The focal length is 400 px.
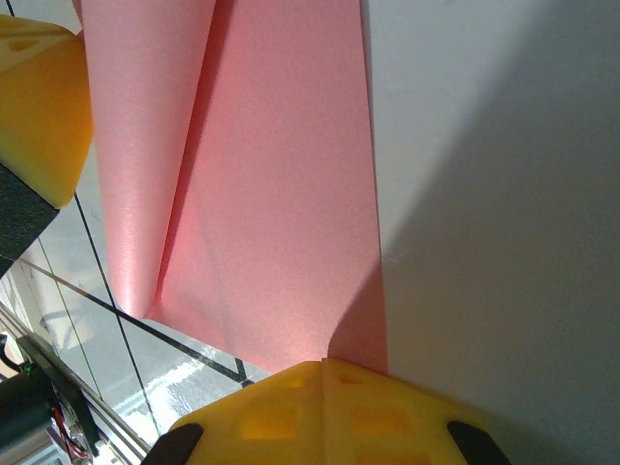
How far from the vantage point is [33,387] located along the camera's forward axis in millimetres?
382

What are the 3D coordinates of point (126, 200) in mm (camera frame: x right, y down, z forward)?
(-46, -8, 98)

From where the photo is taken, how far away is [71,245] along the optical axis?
0.675 ft

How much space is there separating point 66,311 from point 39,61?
229 millimetres

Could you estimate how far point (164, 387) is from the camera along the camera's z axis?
181 millimetres

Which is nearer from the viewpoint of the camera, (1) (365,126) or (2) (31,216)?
(1) (365,126)

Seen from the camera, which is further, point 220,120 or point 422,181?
point 220,120

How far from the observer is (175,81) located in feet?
0.249

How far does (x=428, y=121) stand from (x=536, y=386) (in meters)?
0.044

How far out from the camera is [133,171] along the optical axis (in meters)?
0.091

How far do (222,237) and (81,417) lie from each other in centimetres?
33.3

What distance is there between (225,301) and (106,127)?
0.183ft

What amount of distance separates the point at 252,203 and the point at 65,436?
1.319 feet

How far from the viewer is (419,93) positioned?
0.057 metres

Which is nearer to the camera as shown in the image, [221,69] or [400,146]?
[400,146]

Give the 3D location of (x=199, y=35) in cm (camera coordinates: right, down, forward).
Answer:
(-2.0, -3.6, 7.2)

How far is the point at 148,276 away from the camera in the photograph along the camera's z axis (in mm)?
125

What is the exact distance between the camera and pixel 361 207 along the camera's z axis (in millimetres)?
71

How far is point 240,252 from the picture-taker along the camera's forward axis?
0.333 feet

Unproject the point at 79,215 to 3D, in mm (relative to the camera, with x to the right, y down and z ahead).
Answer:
(-106, -8, 180)

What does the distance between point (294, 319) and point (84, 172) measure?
116mm
